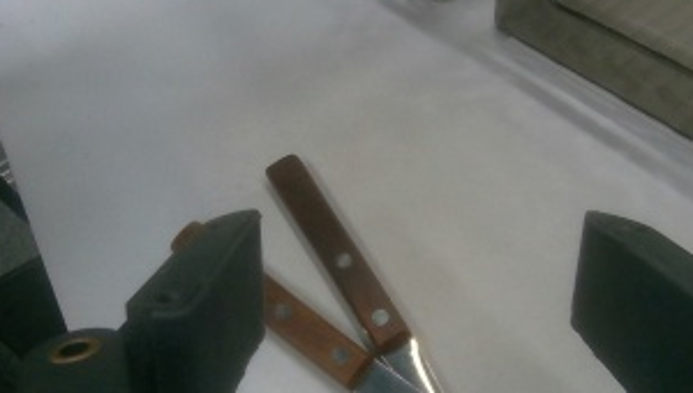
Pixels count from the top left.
the white bench at <116, 105> to the point at <146, 153> straight line - 4.6 cm
the white bench at <116, 105> observed depth - 28.1 cm
the point at <250, 220> distance from lens - 9.6 cm
